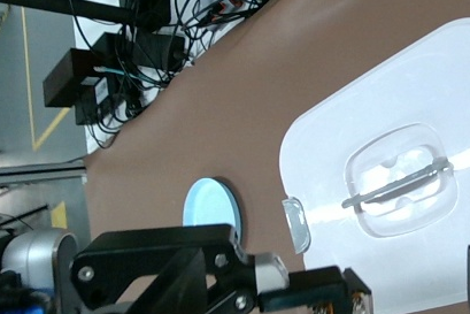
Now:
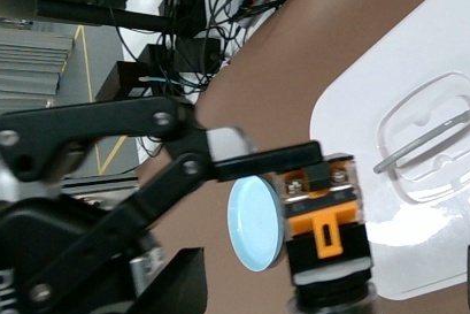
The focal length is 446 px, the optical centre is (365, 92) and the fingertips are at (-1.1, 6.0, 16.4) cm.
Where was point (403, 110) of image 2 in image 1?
[371, 150]
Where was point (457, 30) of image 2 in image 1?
[427, 86]
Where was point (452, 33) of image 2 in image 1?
[421, 88]
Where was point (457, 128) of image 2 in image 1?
[421, 177]
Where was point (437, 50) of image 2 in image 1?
[407, 100]
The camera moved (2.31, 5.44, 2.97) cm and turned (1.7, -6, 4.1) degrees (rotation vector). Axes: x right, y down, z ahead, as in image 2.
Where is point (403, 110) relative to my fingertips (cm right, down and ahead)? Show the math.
Match in image 1: (371, 150)
Lens distortion: small
With the camera's turn undone = (371, 150) rotated by (-1.7, 6, -4.1) degrees = (423, 162)
Disparity in y = 162 − 110 = 52 px
Pixels from centre = 162 − 92 = 70 px
Depth = (focal length × move down − pixels from centre × move ahead) ÷ disparity = (446 × 5.44 − 70 × 2.97) ÷ 52 = (2426.24 − 207.9) ÷ 52 = 2218.34 ÷ 52 = 42.7 cm
Right of the camera = (x − centre x) × depth ÷ focal length = (403 − 365) × 42.7 ÷ 446 = 3.6 cm
Down from the camera = (y − centre y) × depth ÷ focal length = (110 − 92) × 42.7 ÷ 446 = 1.7 cm
Offset = (right, down, depth) − fingertips = (3.6, 1.7, 42.7) − (-1.1, 6.0, 16.4) = (4.7, -4.3, 26.3) cm
Would the fingertips close on that exact spot? no
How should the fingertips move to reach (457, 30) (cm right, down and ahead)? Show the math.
Match in image 1: (427, 86)
Lens distortion: small
With the camera's turn undone = (427, 86) rotated by (-1.7, 6, -4.1) degrees = (475, 93)
Disparity in y = 93 − 30 = 63 px
Pixels from centre = 93 − 92 = 1 px
Depth = (focal length × move down − pixels from centre × move ahead) ÷ disparity = (446 × 5.44 − 1 × 2.97) ÷ 63 = (2426.24 − 2.97) ÷ 63 = 2423.27 ÷ 63 = 38.5 cm
Right of the camera = (x − centre x) × depth ÷ focal length = (457 − 365) × 38.5 ÷ 446 = 7.9 cm
Down from the camera = (y − centre y) × depth ÷ focal length = (30 − 92) × 38.5 ÷ 446 = -5.4 cm
Offset = (right, down, depth) − fingertips = (7.9, -5.4, 38.5) − (-1.1, 6.0, 16.4) = (9.0, -11.4, 22.1) cm
Would the fingertips close on that exact spot? no
